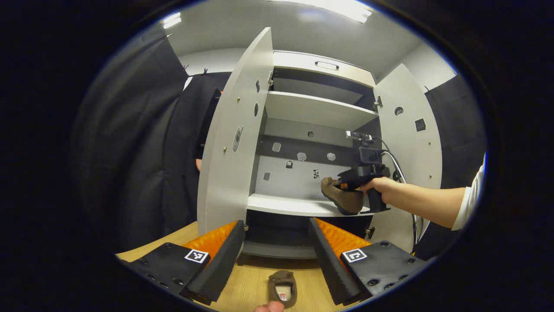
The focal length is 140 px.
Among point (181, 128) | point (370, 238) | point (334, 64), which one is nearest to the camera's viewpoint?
point (370, 238)

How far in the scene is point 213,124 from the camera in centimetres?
17.2

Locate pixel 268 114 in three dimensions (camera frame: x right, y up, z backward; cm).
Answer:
(-4.1, 26.1, -68.8)

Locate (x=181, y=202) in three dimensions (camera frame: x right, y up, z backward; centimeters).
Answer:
(-69.4, -36.7, -79.0)

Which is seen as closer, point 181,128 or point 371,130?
point 371,130

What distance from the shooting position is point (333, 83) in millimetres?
539

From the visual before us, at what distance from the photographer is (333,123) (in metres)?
0.667

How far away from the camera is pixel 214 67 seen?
1.008 m

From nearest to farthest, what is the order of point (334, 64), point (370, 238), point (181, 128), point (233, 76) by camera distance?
point (233, 76), point (370, 238), point (334, 64), point (181, 128)

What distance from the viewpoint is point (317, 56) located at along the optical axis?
1.646 feet

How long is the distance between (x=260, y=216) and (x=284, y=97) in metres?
0.640

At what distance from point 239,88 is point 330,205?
0.547 metres

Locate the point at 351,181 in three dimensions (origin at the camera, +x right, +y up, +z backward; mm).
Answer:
(210, -74, -342)

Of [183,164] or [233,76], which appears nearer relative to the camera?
[233,76]

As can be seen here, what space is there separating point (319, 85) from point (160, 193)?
1194 mm

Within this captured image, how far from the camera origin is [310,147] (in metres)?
0.723

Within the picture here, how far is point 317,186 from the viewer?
0.701 meters

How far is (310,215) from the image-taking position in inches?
15.75

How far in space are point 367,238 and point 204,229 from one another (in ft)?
1.840

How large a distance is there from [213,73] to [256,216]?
4.422 feet

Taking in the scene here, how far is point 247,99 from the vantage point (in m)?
0.269

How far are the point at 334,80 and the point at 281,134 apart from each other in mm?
424

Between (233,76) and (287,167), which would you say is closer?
(233,76)
